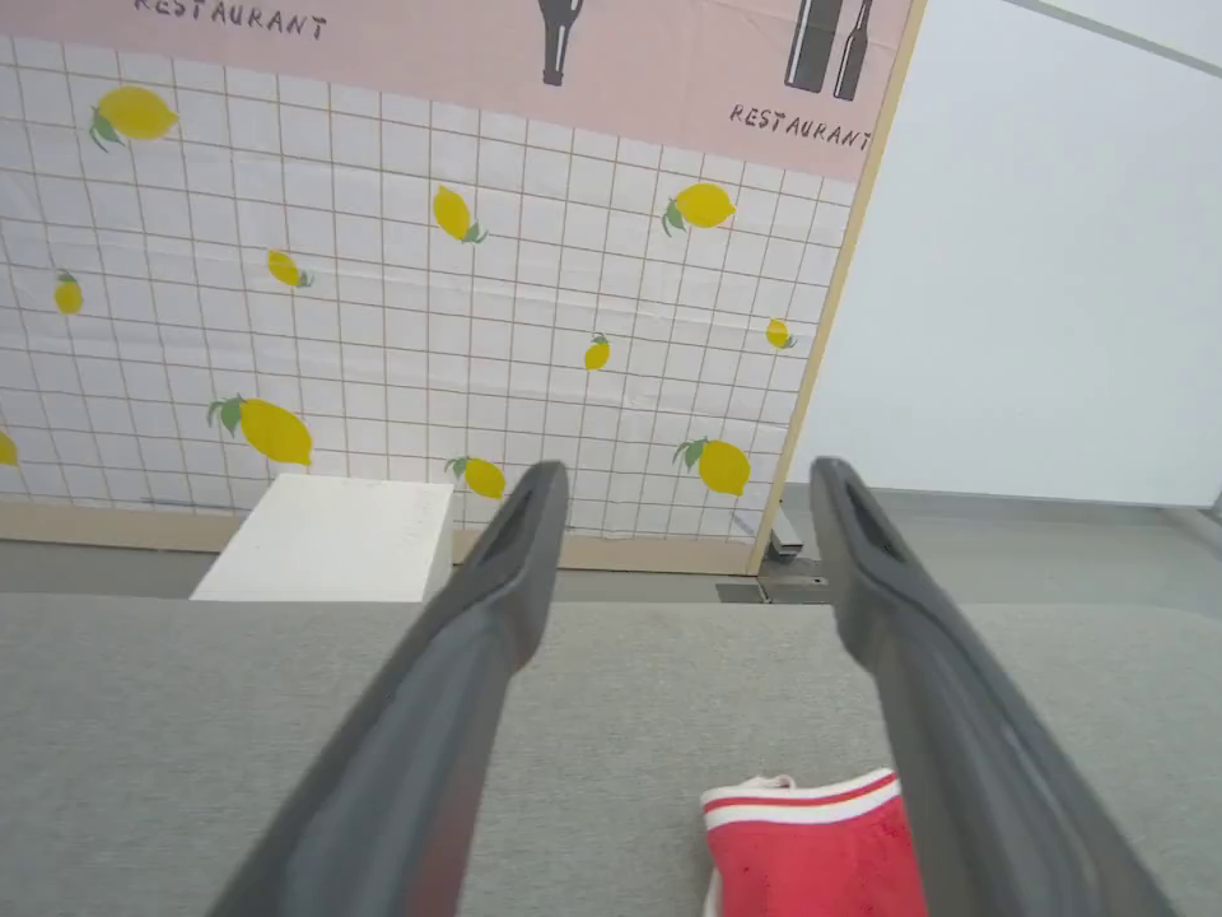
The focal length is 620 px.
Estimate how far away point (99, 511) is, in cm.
78.5
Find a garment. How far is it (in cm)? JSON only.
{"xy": [811, 842], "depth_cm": 23.8}
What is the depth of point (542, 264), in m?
0.732
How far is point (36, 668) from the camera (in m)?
0.279
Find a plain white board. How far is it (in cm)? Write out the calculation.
Location: (1122, 218)
Edges: (1047, 497), (1176, 64)
Span in the image = √((1176 − 1047)² + (497 − 64)²) = 452 px
True span ≈ 80.8 cm
Distance = focal length × true span ÷ span in the image = 620 × 80.8 ÷ 452 = 110.8 cm
